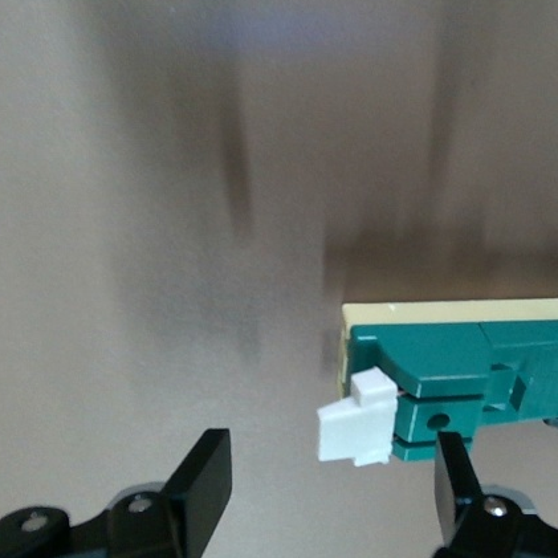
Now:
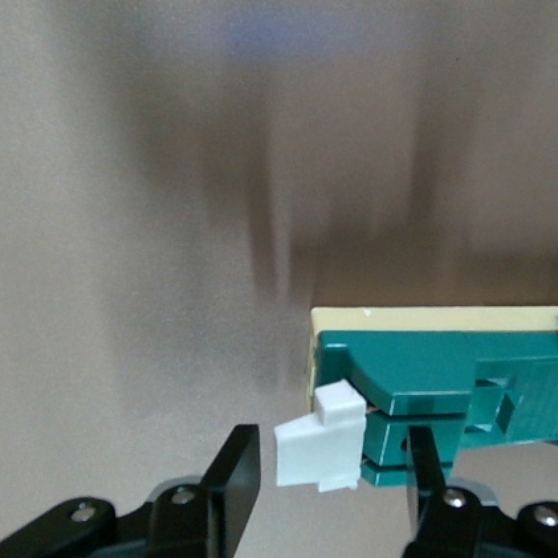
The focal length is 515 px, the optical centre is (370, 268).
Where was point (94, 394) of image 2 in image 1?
[151, 383]
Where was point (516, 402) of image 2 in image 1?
[527, 383]
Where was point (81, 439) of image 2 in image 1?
[139, 423]
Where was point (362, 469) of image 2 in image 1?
[393, 446]
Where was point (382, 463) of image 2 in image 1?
[410, 440]
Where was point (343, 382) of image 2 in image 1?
[376, 369]
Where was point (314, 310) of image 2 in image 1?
[345, 306]
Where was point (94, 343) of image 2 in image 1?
[151, 339]
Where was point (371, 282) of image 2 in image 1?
[396, 279]
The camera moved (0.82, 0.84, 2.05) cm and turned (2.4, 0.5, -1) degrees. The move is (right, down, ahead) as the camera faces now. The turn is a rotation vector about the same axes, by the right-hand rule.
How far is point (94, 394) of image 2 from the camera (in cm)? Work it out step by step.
Match in image 1: (151, 383)
Lens distortion: small
With the camera's turn undone = (151, 383) rotated by (-2.4, -0.5, 1) degrees = (141, 402)
Disparity in x = 141 - 94 = 47 px
Pixels from centre = 141 - 370 = -229 px
Depth = (focal length × move right - pixels from centre × move ahead) / disparity = (515 × 0.82 - (-229) × 2.05) / 47 = (422.3 - (-469.45)) / 47 = 891.75 / 47 = 19.0 cm
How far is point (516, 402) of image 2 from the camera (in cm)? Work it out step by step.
Match in image 1: (527, 383)
Lens distortion: small
With the camera's turn undone = (527, 383) rotated by (-2.4, -0.5, 1) degrees = (521, 408)
Disparity in y = 408 - 402 = 6 px, too small to triangulate
Depth by eye ≈ 18.1 cm
